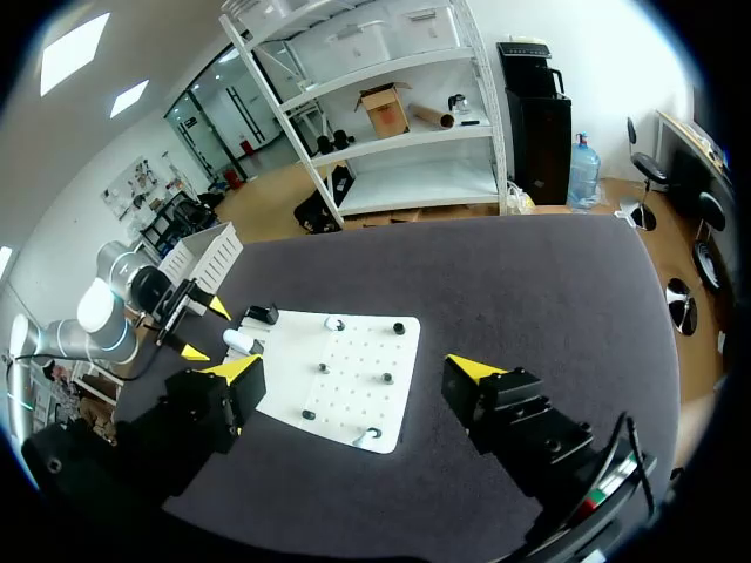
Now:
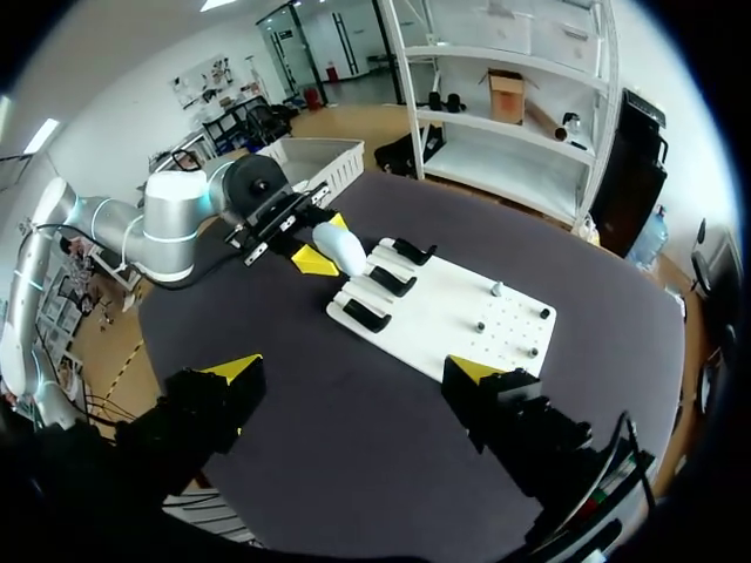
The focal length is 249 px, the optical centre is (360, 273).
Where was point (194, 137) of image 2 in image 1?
[135, 247]
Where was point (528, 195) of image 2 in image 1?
[444, 194]
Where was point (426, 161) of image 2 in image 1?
[339, 204]
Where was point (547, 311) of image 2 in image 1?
[400, 325]
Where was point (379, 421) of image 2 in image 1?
[264, 471]
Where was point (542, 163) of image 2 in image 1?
[450, 157]
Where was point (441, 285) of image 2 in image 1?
[291, 337]
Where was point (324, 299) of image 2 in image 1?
hidden
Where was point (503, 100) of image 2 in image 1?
[383, 115]
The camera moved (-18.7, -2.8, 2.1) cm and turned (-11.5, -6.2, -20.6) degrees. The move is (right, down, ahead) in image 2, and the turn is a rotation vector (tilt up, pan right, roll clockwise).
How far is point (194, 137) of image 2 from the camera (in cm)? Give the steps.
In image 1: (135, 247)
Lens distortion: too large to triangulate
Depth by eye ≈ 258.9 cm
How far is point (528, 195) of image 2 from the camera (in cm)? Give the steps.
In image 1: (444, 194)
Lens distortion: too large to triangulate
Depth by eye ≈ 120.7 cm
